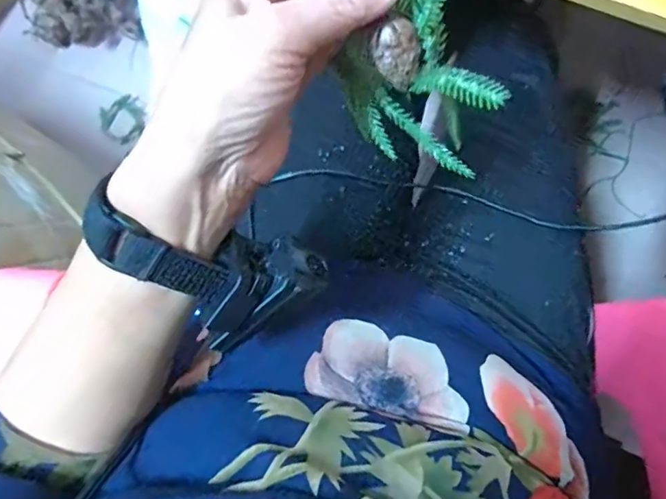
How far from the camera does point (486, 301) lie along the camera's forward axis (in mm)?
406

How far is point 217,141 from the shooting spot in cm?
20.5

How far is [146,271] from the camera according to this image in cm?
23.4

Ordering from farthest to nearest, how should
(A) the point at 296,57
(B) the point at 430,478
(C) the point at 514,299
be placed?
(C) the point at 514,299, (B) the point at 430,478, (A) the point at 296,57

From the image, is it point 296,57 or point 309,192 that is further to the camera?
point 309,192

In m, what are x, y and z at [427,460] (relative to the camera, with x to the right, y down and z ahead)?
(0.045, 0.100, 0.242)

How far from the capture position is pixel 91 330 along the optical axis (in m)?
0.251

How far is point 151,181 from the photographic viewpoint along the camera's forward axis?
0.217 meters

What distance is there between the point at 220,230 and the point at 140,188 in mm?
40

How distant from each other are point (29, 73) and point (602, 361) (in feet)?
3.507

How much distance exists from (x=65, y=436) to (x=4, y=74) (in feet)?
3.196

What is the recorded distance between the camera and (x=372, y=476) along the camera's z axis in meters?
0.233

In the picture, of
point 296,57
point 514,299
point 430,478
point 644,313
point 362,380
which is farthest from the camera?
point 514,299

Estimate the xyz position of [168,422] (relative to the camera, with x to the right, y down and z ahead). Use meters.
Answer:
(-0.086, 0.092, 0.289)

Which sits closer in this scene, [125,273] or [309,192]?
[125,273]

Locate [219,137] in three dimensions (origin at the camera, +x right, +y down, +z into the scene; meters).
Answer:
(-0.042, -0.043, 0.204)

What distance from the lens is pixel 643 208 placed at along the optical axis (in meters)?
0.802

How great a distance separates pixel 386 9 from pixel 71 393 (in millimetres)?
225

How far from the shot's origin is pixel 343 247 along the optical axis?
1.386 ft

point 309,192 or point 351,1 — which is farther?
point 309,192

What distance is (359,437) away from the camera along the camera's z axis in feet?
0.816

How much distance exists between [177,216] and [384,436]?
14.0 cm

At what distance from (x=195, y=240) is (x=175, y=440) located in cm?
10.9
